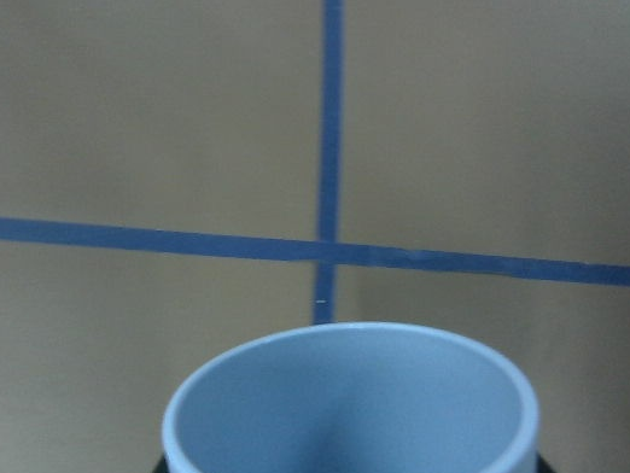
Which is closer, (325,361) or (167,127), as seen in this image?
(325,361)

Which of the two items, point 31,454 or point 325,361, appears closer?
point 325,361

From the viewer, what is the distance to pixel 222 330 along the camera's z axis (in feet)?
0.821

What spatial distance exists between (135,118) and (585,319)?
0.775 ft

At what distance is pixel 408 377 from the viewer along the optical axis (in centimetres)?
15.3

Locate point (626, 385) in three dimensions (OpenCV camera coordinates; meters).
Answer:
(0.153, 0.073, 0.276)

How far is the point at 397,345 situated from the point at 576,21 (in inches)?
9.09

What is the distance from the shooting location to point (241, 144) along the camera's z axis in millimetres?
263

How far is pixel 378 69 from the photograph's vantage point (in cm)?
27.8

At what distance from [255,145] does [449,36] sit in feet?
0.373

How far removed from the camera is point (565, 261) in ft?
0.917

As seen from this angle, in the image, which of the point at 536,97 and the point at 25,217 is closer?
the point at 25,217

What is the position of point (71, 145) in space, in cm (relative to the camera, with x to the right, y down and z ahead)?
(-11.0, -4.1, 25.1)

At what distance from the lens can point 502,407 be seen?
152 mm

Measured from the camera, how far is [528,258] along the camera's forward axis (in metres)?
0.277

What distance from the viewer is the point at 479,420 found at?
14.7 cm

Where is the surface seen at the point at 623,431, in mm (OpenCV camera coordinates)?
(150, 95, 273)

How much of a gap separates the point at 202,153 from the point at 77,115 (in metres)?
0.058

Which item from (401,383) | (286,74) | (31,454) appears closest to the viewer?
(401,383)

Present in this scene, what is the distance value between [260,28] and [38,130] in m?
0.113

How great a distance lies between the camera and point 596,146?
29.1cm

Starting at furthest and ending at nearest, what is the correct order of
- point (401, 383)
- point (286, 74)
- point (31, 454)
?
1. point (286, 74)
2. point (31, 454)
3. point (401, 383)

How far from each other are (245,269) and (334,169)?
0.209 feet
